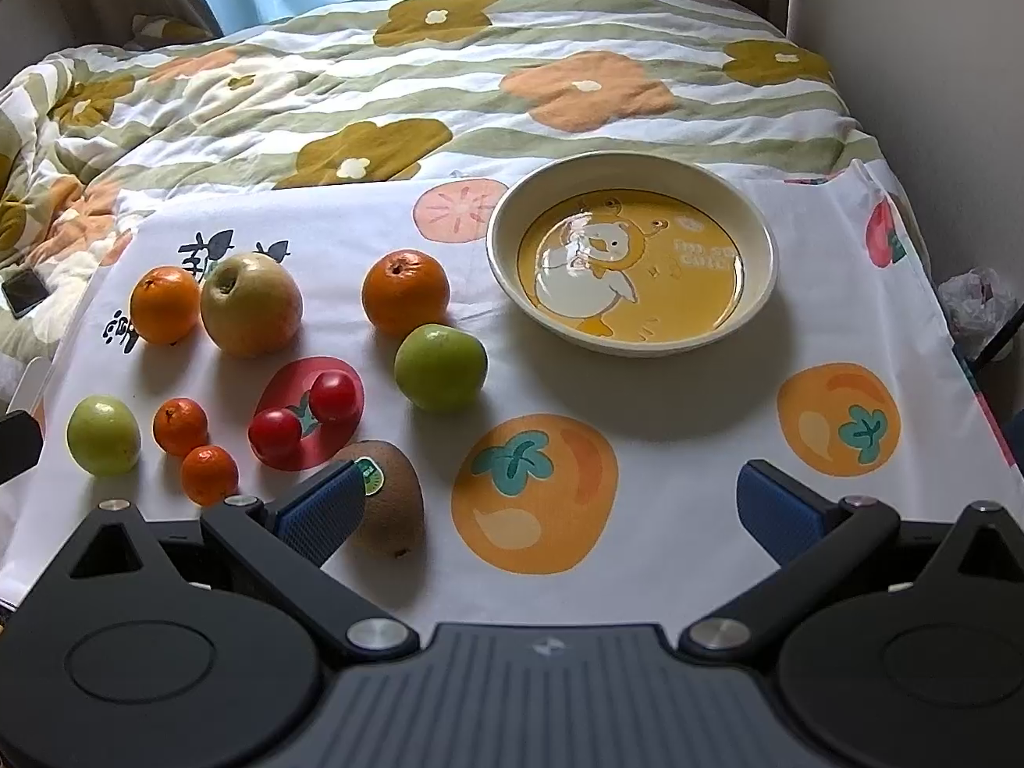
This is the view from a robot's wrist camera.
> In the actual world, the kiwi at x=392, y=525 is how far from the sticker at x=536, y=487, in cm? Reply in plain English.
The estimated distance from the sticker at x=536, y=487 to the kiwi at x=392, y=525 is 8.4cm.
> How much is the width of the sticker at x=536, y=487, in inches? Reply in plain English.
The physical width of the sticker at x=536, y=487 comes out to 3.5in.
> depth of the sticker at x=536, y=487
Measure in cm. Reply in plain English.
The range from the camera to the sticker at x=536, y=487 is 31.9cm.
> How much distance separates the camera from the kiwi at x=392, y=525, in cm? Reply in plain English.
The depth of the kiwi at x=392, y=525 is 27.7cm.
